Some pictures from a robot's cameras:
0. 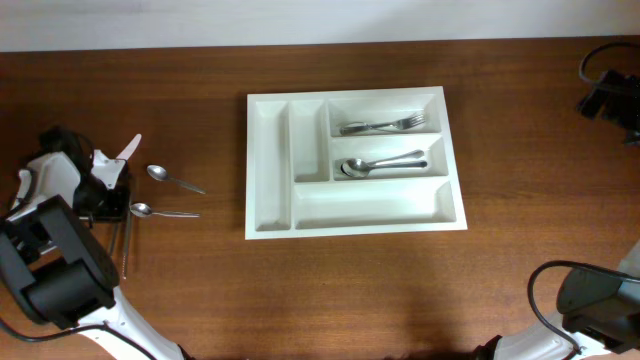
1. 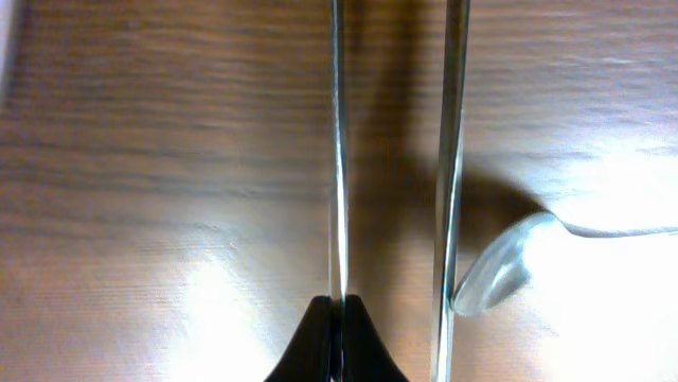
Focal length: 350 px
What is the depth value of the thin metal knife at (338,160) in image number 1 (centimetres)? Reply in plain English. 8.6 cm or so.
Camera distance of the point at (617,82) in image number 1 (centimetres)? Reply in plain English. The depth is 7.8 cm.
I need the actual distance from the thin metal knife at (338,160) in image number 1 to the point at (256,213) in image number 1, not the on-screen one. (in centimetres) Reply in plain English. 2.9 cm or so.
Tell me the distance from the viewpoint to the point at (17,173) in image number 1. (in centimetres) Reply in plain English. That's 9.4 cm.
